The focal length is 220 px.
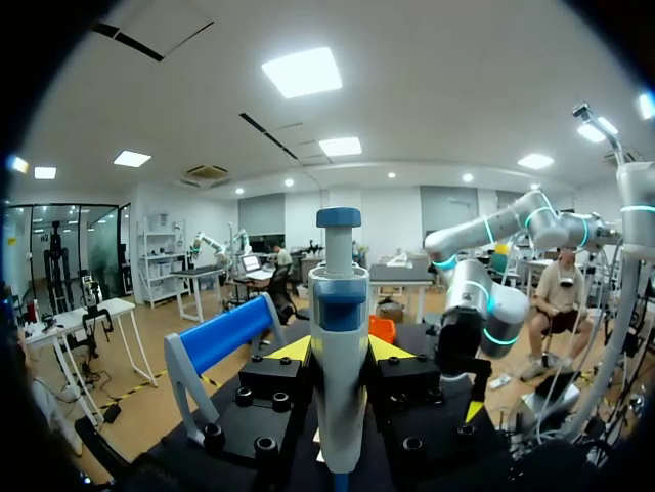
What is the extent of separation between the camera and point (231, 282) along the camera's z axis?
2.08m

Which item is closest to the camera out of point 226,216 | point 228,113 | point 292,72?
point 292,72

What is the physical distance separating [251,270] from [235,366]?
3.731ft

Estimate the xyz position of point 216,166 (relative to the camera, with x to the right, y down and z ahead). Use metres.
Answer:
(-2.256, -1.670, 3.319)

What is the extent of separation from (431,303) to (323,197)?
381.3cm

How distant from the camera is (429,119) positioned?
7.139ft

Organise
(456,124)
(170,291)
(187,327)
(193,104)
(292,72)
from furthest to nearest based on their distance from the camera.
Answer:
(170,291)
(187,327)
(456,124)
(193,104)
(292,72)

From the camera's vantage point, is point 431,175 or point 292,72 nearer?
point 292,72

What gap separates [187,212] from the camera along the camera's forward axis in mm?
4275

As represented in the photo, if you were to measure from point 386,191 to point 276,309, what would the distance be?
4.53 m

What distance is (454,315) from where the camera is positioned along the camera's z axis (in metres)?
0.29

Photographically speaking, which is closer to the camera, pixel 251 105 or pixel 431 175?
pixel 251 105

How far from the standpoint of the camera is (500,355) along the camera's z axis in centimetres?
37.3

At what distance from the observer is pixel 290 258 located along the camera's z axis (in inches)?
188.21

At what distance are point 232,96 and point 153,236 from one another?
11.555 feet

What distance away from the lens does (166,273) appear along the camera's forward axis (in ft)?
11.46

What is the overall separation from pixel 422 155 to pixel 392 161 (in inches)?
23.11

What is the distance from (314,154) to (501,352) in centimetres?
378.0

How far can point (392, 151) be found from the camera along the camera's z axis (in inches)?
132.44

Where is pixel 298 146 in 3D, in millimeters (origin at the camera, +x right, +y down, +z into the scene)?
(-626, -1731, 3052)

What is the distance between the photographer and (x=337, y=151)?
3281 mm

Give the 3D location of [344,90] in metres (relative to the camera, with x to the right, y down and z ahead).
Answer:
(0.060, -1.656, 1.707)

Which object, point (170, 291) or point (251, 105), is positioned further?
point (170, 291)
